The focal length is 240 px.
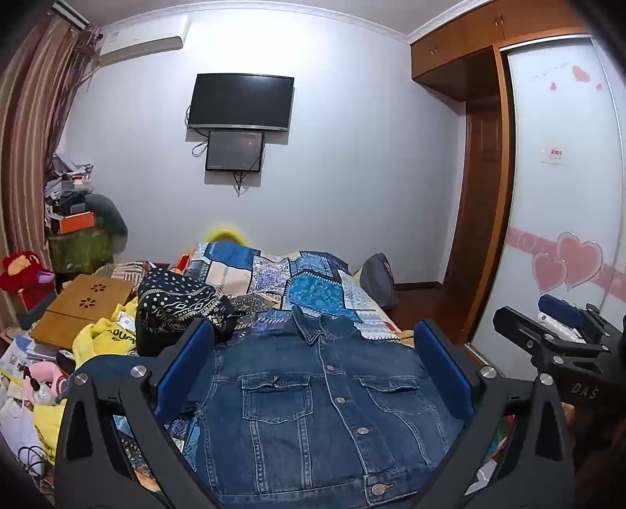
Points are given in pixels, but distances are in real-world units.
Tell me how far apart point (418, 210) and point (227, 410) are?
218.8cm

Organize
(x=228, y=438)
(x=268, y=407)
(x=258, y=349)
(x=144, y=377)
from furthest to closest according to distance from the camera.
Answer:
(x=258, y=349), (x=268, y=407), (x=228, y=438), (x=144, y=377)

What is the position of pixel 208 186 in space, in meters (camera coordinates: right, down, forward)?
(-0.756, -0.477, 1.575)

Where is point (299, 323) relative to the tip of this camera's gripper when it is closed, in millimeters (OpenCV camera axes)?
(-34, 139, 448)

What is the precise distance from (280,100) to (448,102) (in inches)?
68.35

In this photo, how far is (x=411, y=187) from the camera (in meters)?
1.981

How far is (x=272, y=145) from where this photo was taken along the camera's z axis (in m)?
1.608

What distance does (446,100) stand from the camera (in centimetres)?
181.7

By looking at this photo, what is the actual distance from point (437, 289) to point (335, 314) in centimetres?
210.8

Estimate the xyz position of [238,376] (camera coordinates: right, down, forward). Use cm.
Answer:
(-14.7, 24.2, 41.2)

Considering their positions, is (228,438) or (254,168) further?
(254,168)

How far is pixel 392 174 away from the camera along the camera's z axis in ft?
6.248

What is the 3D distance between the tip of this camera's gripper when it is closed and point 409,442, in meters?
0.283

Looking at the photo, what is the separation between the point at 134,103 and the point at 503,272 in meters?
2.760

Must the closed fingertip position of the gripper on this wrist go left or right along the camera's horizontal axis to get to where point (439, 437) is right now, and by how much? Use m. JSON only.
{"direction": "right", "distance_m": 0.188}

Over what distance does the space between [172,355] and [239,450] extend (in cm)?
26.4

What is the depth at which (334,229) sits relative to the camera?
191.8cm

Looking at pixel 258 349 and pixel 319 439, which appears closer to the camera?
pixel 319 439

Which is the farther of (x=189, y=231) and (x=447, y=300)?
(x=447, y=300)

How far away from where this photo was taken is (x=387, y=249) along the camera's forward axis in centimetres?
211.1

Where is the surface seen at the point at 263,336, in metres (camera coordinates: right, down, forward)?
(-0.121, 0.202, 0.553)

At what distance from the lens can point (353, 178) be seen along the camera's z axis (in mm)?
1831

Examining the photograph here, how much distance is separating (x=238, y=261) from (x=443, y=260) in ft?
7.157

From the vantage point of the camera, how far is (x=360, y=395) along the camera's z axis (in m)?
0.386

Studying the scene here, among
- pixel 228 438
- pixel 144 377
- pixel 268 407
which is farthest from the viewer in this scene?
pixel 268 407

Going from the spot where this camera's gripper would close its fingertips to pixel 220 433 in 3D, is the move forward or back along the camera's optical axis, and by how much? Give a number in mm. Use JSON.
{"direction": "forward", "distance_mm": 122}

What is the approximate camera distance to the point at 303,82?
4.932 ft
